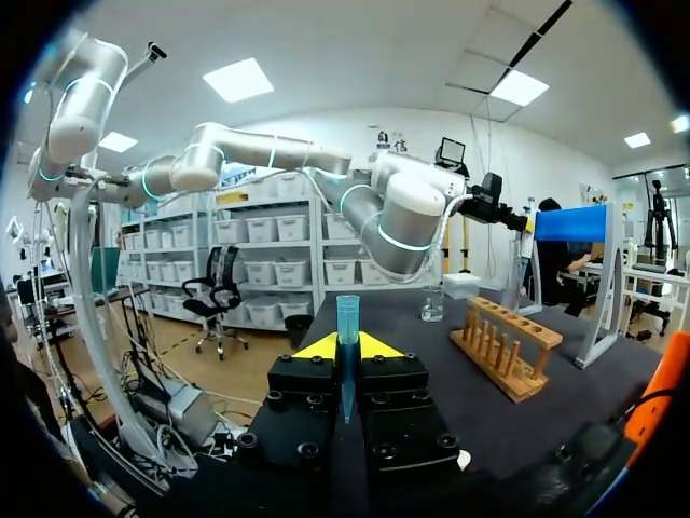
What's the distance from my viewpoint to point (399, 207)? (in m) Tell me briefly.
Somewhere near 0.35 meters.
How far does point (525, 161) lie from the point of view of this shot? (in m) Tell me briefly.
That's 2.40 meters.
What's the distance to point (345, 428) from the camera position? (in m) Tell me briefly.
Close to 0.20 meters.
